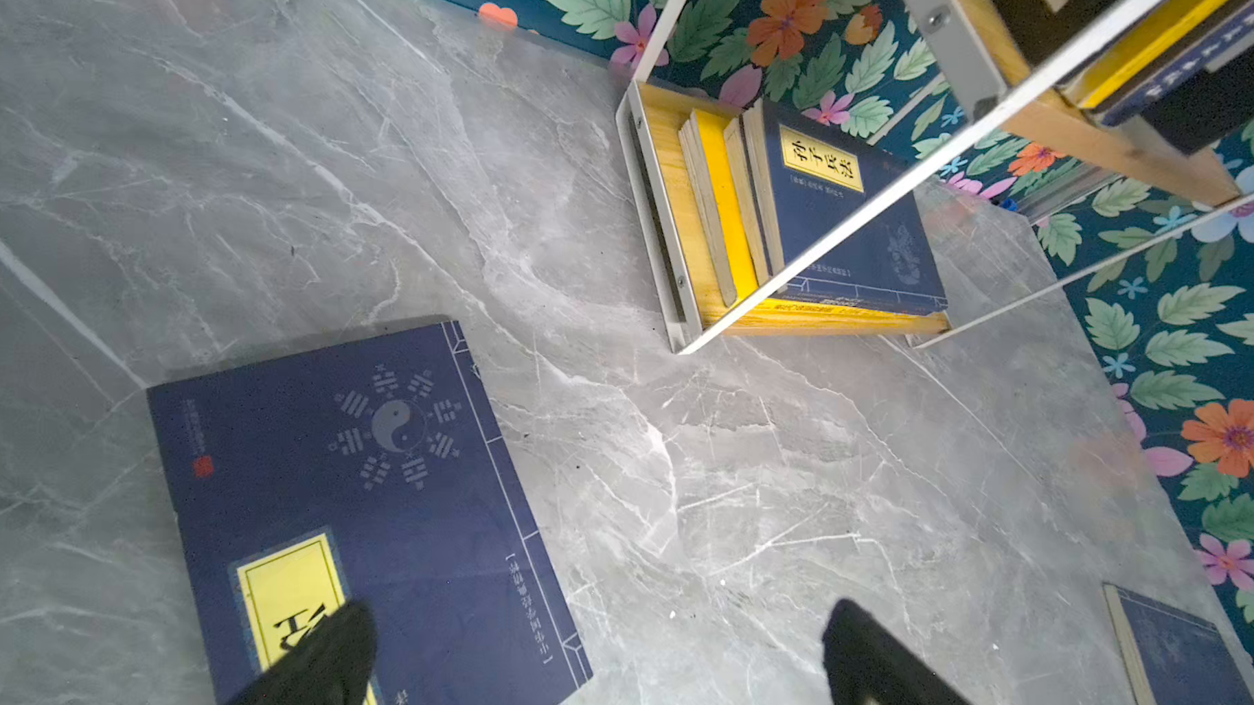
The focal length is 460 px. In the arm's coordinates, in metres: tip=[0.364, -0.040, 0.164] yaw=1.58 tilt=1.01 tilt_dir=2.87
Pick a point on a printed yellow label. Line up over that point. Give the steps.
Printed yellow label: at (814, 158)
Where the gripper would land: (475, 629)
Offset right in the picture ≈ 0.195 m
Offset up in the picture ≈ 0.280 m
Picture right, in the arm's axes = (cos(yaw), sin(yaw)) = (cos(1.58), sin(1.58)) = (-0.009, 1.000)
Picture up, in the arm's axes = (-sin(yaw), cos(yaw)) = (-1.000, -0.009)
Move = offset right × picture right + offset up × picture up = 0.195 × (-0.009, 1.000) + 0.280 × (-1.000, -0.009) = (-0.282, 0.192) m
Target = tip + move = (0.364, -0.040) + (-0.282, 0.192) = (0.082, 0.152) m
Distance to move = √((-0.282)² + 0.192²) = 0.341 m
Lined up before moving (within 0.02 m)? 0.341 ≥ 0.02, so no
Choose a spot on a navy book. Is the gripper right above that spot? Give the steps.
Navy book: at (343, 481)
Where the gripper would land: (475, 629)
Offset right in the picture ≈ -0.065 m
Offset up in the picture ≈ 0.056 m
Picture right, in the arm's axes = (cos(yaw), sin(yaw)) = (cos(1.58), sin(1.58)) = (-0.009, 1.000)
Picture up, in the arm's axes = (-sin(yaw), cos(yaw)) = (-1.000, -0.009)
Move = offset right × picture right + offset up × picture up = -0.065 × (-0.009, 1.000) + 0.056 × (-1.000, -0.009) = (-0.055, -0.066) m
Target = tip + move = (0.364, -0.040) + (-0.055, -0.066) = (0.309, -0.106) m
Distance to move = √((-0.055)² + (-0.066)²) = 0.086 m
Lined up (within 0.02 m)? 0.086 ≥ 0.02, so no
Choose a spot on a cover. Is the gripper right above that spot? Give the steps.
Cover: at (878, 272)
Where the gripper would land: (475, 629)
Offset right in the picture ≈ 0.258 m
Offset up in the picture ≈ 0.217 m
Picture right, in the arm's axes = (cos(yaw), sin(yaw)) = (cos(1.58), sin(1.58)) = (-0.009, 1.000)
Picture up, in the arm's axes = (-sin(yaw), cos(yaw)) = (-1.000, -0.009)
Move = offset right × picture right + offset up × picture up = 0.258 × (-0.009, 1.000) + 0.217 × (-1.000, -0.009) = (-0.219, 0.256) m
Target = tip + move = (0.364, -0.040) + (-0.219, 0.256) = (0.145, 0.216) m
Distance to move = √((-0.219)² + 0.256²) = 0.337 m
Lined up (within 0.02 m)? 0.337 ≥ 0.02, so no
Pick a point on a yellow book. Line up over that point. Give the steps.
Yellow book: at (1134, 55)
Where the gripper would land: (475, 629)
Offset right in the picture ≈ 0.163 m
Offset up in the picture ≈ 0.161 m
Picture right, in the arm's axes = (cos(yaw), sin(yaw)) = (cos(1.58), sin(1.58)) = (-0.009, 1.000)
Picture up, in the arm's axes = (-sin(yaw), cos(yaw)) = (-1.000, -0.009)
Move = offset right × picture right + offset up × picture up = 0.163 × (-0.009, 1.000) + 0.161 × (-1.000, -0.009) = (-0.162, 0.162) m
Target = tip + move = (0.364, -0.040) + (-0.162, 0.162) = (0.202, 0.122) m
Distance to move = √((-0.162)² + 0.162²) = 0.229 m
Lined up before moving (within 0.02 m)? 0.229 ≥ 0.02, so no
